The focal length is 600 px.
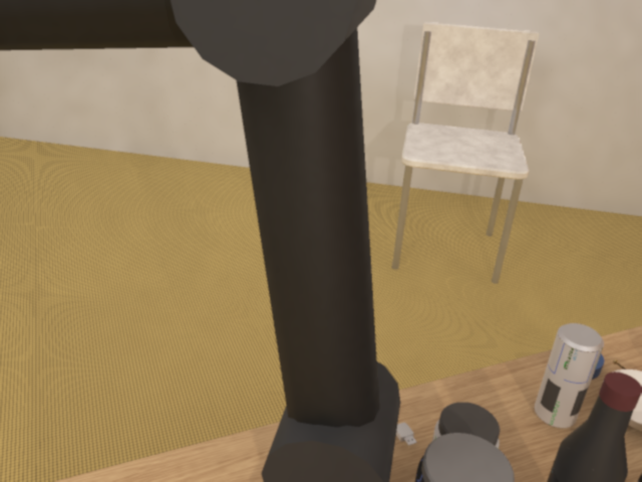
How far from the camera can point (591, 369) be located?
2.368ft

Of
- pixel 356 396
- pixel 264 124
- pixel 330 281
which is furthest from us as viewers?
pixel 356 396

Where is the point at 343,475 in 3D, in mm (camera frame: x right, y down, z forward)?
(18, 187, 479)

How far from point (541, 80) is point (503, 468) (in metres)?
2.434

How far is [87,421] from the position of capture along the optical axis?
1594 millimetres

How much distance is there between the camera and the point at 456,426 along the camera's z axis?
24.84 inches

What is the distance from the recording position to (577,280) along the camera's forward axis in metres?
2.330

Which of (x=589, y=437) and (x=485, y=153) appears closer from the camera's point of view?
(x=589, y=437)

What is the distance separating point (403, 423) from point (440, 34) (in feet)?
6.036

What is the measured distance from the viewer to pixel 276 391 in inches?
67.99

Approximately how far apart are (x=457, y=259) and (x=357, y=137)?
2103 millimetres

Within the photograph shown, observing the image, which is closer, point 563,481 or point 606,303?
point 563,481

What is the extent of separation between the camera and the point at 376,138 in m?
2.917

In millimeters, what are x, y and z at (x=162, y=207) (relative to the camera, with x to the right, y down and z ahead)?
(-709, -150, 2679)

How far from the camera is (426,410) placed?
0.788m

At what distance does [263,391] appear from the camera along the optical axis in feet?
5.657

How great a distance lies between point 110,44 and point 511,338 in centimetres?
183.4
